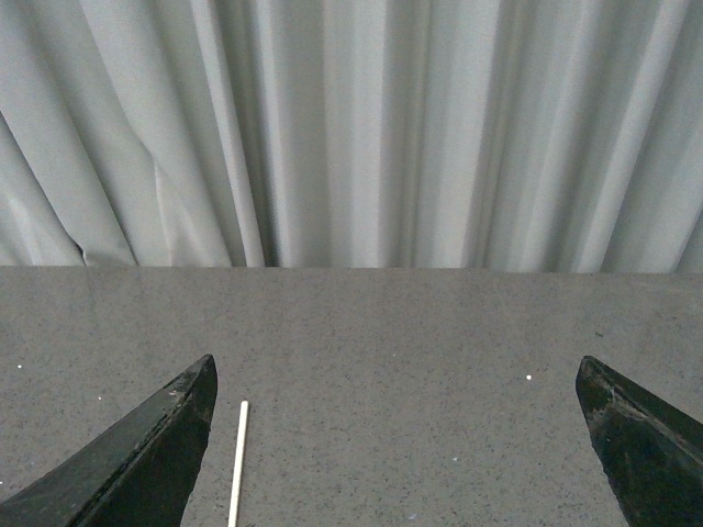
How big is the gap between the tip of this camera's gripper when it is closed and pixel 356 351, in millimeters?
435

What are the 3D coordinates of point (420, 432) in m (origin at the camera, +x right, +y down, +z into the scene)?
(0.067, 0.160, 0.427)

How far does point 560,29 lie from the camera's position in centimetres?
54.0

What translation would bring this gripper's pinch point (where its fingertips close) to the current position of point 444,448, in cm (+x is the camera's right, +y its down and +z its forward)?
(7.9, 14.7, 31.1)

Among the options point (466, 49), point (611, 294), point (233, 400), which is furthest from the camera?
point (611, 294)

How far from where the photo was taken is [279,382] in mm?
486

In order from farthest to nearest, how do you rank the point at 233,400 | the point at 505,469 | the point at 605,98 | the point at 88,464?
the point at 605,98, the point at 233,400, the point at 505,469, the point at 88,464

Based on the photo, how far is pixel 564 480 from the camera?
0.38m

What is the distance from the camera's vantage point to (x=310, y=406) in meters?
0.45

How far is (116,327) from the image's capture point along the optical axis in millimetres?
572

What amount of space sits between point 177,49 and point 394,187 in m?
0.34

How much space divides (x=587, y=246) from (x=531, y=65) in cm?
28.3

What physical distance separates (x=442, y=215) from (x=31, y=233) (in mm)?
640

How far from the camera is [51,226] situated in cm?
65.9

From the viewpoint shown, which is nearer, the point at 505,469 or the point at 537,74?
the point at 505,469

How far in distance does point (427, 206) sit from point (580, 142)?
0.762 feet

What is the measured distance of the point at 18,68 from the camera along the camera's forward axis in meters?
0.53

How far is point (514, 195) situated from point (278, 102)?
1.242 ft

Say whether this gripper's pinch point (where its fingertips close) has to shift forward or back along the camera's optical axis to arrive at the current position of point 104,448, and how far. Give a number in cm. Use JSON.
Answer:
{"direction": "back", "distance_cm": 3.2}

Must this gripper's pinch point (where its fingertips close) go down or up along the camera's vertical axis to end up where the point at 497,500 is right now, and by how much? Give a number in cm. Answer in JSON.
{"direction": "down", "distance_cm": 17.3}

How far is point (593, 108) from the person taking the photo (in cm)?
59.3

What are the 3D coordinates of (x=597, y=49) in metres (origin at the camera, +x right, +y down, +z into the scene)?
(0.307, -0.274, 0.542)

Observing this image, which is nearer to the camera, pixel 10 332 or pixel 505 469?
pixel 505 469

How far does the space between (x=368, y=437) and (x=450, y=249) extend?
370 mm

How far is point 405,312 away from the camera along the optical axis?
597 millimetres

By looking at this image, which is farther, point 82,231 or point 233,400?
point 82,231

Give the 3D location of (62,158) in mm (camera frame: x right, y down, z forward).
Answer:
(-396, -151, 592)
